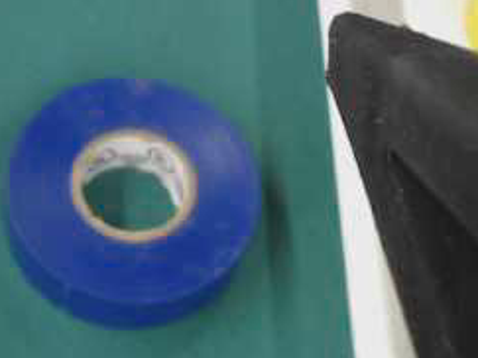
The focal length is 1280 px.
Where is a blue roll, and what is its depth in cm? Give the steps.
Location: (117, 278)
Endpoints: (15, 146), (239, 257)
Span in pixels = √((239 - 15)² + (257 - 146)²) = 250 px
Real span ≈ 7.1 cm
Depth = focal length × real span / span in pixels = 1280 × 7.1 / 250 = 36.4 cm
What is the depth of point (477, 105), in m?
0.111
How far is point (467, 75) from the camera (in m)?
0.120
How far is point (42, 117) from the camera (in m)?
0.375
